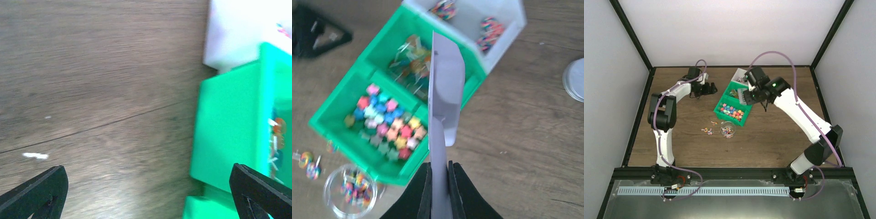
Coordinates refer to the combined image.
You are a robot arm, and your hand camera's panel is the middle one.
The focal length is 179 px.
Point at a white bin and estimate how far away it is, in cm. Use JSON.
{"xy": [516, 24], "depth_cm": 32.3}
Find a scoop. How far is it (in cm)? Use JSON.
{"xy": [444, 91], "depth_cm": 12.3}
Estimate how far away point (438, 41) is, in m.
0.139
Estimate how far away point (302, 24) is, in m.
0.208
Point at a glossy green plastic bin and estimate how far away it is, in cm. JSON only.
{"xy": [369, 159], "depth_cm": 28.3}
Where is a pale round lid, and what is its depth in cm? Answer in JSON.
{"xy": [574, 80], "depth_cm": 32.0}
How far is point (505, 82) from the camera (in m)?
0.343
